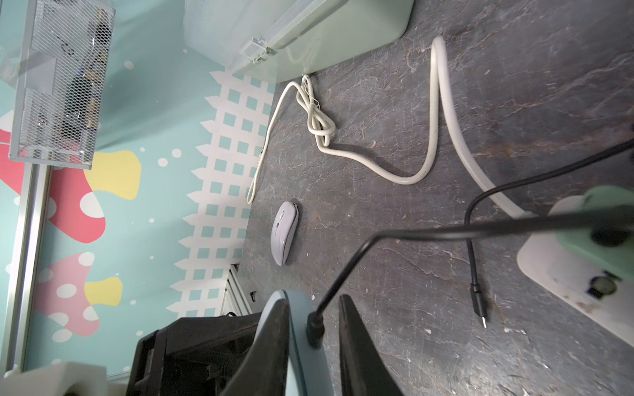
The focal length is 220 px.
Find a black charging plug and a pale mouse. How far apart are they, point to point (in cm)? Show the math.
Black charging plug: at (315, 328), depth ~ 9.5 cm
Pale mouse: at (284, 233), depth ~ 39.2 cm
Offset across the image ~ 5.2 cm
Depth offset = 39.2 - 9.5 = 29.7 cm
Distance = sqrt(offset across the image**2 + depth offset**2) = sqrt(5.2**2 + 29.7**2) = 30.2 cm
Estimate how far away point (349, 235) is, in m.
0.29
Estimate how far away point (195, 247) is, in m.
0.62
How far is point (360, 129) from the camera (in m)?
0.30
